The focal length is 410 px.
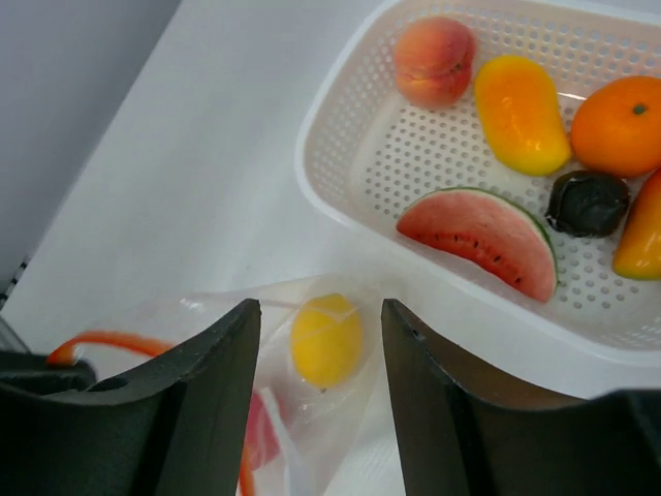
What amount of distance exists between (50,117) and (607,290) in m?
0.763

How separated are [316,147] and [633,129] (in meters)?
0.255

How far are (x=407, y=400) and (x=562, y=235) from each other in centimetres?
31.7

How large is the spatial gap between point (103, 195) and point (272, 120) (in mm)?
285

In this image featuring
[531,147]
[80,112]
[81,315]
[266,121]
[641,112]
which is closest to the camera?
[641,112]

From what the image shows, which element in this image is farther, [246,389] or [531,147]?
[531,147]

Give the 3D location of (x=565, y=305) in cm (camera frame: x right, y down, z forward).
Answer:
(20.0, 4.6, 34.2)

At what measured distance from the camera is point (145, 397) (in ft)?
0.204

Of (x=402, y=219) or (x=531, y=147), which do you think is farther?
(x=402, y=219)

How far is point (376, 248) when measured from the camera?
1.369 ft

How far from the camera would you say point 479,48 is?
39.3cm

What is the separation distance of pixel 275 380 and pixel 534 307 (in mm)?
262

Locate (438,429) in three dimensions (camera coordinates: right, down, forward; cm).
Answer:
(2.0, 3.3, 7.5)

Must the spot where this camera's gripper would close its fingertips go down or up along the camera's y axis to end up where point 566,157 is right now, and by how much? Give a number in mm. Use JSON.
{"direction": "up", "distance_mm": 99}

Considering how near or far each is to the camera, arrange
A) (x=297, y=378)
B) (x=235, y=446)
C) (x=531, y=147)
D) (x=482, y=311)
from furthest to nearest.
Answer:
(x=297, y=378) > (x=482, y=311) > (x=531, y=147) > (x=235, y=446)

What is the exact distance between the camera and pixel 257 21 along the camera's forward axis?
55.3 centimetres

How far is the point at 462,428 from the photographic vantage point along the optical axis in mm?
63

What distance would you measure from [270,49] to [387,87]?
19.7cm

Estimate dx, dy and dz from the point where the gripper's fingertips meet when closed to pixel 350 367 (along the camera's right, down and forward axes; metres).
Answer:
(0.022, 0.086, 0.223)

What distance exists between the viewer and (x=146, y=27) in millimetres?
667

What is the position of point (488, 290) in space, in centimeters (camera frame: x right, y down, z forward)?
(11.4, 2.8, 29.2)

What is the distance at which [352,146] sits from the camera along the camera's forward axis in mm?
433

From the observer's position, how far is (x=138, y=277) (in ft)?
1.732

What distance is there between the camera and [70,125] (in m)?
0.647

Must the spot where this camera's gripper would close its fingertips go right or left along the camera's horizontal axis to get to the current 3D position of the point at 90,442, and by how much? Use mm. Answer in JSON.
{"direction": "left", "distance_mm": 24}

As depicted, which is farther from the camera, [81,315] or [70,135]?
[70,135]

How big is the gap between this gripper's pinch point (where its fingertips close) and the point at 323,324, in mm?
218
